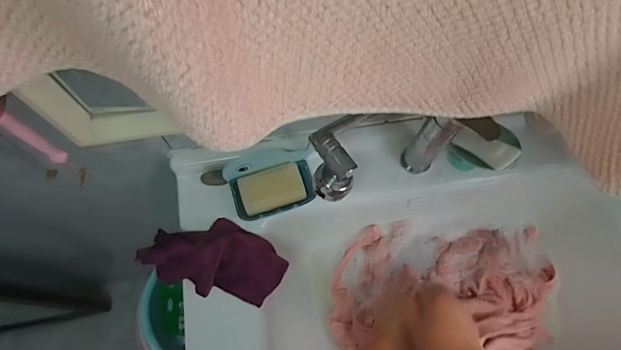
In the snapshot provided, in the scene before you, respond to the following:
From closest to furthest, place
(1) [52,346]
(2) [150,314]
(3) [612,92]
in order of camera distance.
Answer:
(3) [612,92] → (2) [150,314] → (1) [52,346]

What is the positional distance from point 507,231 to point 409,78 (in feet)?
1.872

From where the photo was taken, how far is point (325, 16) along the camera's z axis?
0.711ft

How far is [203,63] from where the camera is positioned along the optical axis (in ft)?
0.612

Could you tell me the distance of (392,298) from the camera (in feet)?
1.589

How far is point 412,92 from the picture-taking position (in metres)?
0.292

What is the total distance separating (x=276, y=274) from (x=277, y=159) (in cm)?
17.8

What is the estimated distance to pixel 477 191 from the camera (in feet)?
2.471

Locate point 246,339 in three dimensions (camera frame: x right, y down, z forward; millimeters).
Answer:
(-92, 236, 565)

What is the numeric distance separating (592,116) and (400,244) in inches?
17.10

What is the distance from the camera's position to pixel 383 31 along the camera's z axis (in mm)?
235

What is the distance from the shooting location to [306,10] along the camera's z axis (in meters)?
0.208

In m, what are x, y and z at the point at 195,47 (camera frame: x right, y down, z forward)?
(-0.052, -0.058, 0.178)

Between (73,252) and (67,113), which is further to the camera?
(73,252)

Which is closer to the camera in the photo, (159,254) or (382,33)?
(382,33)

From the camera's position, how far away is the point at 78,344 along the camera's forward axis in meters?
1.388

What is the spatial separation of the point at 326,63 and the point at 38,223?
1211 mm

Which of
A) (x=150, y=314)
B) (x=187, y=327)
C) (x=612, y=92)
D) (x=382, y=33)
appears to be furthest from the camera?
(x=150, y=314)

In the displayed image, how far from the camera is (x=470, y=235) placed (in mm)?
730

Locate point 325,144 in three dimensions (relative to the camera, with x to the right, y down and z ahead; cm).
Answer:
(1.7, -3.5, 45.7)

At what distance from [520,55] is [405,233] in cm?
49.4

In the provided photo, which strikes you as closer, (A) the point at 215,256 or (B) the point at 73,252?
(A) the point at 215,256

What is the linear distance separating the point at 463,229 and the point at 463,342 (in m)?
0.361
